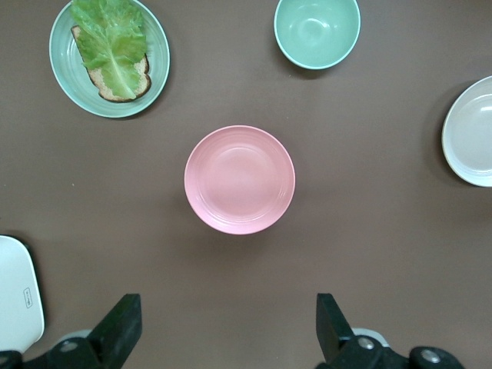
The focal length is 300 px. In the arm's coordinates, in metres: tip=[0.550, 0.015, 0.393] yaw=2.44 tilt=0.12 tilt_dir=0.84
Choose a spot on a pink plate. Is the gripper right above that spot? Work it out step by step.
Pink plate: pixel (240, 176)
Where the gripper would land: (243, 176)
Error right in the picture ≈ -0.006 m
Error up in the picture ≈ 0.000 m
Picture right, in the arm's axes = (cos(yaw), sin(yaw)) = (cos(2.44), sin(2.44)) = (-0.764, 0.645)
Picture up, in the arm's axes = (-sin(yaw), cos(yaw)) = (-0.645, -0.764)
Move = error right × picture right + error up × picture up = -0.006 × (-0.764, 0.645) + 0.000 × (-0.645, -0.764) = (0.005, -0.004) m
Target = tip + move = (0.550, 0.015) + (0.005, -0.004) = (0.555, 0.011) m
Distance to move = √(0.005² + (-0.004)²) = 0.006 m
Lined up (within 0.02 m)? 0.006 < 0.02, so yes
